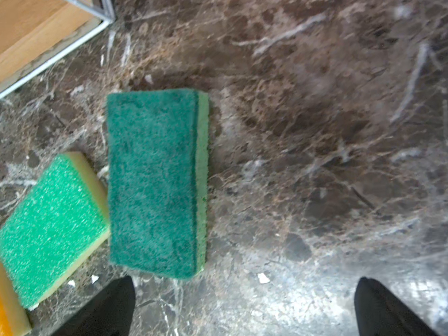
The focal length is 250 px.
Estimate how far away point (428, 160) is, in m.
0.133
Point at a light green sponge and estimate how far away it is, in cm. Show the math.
Location: (54, 230)
Endpoints: (23, 201), (83, 261)
Size in pixels = √((83 − 23)² + (261 − 201)²) = 85 px
Real size ≈ 7.3 cm
Distance from the camera = focal length × real size ÷ size in pixels = 250 × 7.3 ÷ 85 = 21.5 cm
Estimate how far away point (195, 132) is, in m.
0.157
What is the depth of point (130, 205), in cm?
17.2
